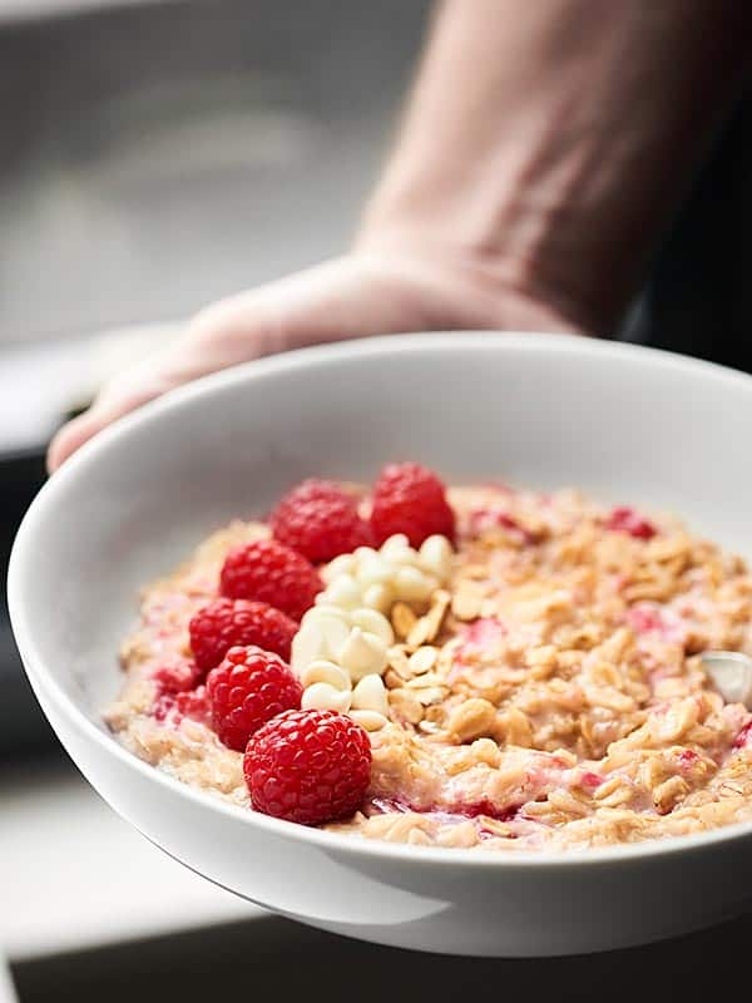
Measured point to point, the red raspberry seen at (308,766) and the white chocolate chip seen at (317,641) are 40 millimetres apart.
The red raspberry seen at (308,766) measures 20 millimetres across.
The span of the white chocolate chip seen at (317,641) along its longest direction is 12 millimetres.
